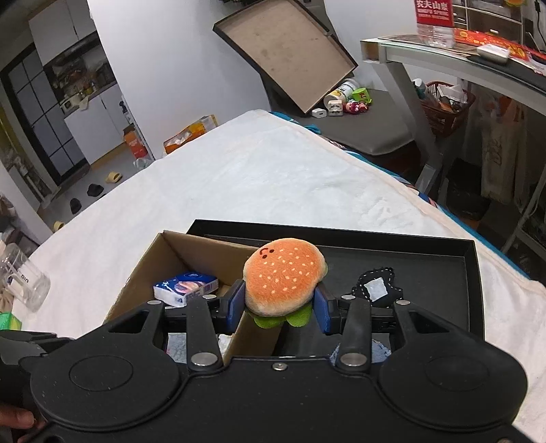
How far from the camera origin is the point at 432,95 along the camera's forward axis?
18.33 inches

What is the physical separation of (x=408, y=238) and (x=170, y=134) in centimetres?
160.1

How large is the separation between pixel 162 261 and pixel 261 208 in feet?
0.652

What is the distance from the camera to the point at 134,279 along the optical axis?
0.253 meters

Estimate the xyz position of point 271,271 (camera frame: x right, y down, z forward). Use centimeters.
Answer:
(-0.4, 2.4, 12.7)

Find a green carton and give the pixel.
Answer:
(7, 320)

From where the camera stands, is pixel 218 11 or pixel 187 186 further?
pixel 218 11

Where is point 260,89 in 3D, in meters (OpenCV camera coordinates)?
(-0.134, -0.962, 1.631)

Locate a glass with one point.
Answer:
(24, 276)

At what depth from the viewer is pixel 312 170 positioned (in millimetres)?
474

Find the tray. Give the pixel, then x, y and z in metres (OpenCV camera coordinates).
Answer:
[427, 269], at (0.188, 0.058, 0.284)

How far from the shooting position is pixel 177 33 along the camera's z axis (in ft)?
3.729

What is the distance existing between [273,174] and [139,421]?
487 millimetres

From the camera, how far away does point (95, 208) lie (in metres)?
0.633

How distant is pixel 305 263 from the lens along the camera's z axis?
128 millimetres

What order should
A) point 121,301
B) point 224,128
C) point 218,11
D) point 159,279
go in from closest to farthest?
1. point 121,301
2. point 159,279
3. point 224,128
4. point 218,11

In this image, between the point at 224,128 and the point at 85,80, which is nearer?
the point at 224,128

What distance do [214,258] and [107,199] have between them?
591 mm

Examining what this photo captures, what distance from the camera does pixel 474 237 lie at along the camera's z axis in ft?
0.945

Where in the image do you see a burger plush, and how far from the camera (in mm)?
(283, 273), 125 mm

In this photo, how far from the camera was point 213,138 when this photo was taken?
0.702m
